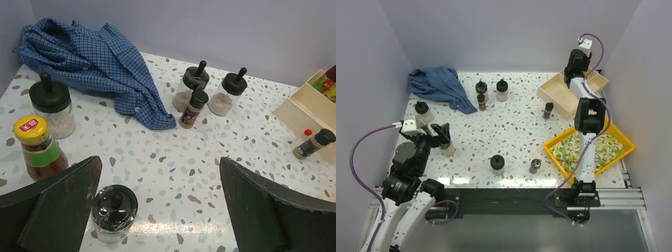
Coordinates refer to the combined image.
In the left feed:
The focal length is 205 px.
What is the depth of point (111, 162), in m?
0.425
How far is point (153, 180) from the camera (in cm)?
42.7
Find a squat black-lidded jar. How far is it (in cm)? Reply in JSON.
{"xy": [114, 213], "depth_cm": 26.6}
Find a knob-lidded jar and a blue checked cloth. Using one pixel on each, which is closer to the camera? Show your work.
Knob-lidded jar: at (49, 105), depth ≈ 34.3 cm
Blue checked cloth: at (100, 63), depth ≈ 49.0 cm
Comparison: 34.3 < 49.0
Answer: knob-lidded jar
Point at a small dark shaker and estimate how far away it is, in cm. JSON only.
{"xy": [193, 107], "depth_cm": 47.3}
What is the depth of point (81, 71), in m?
0.496
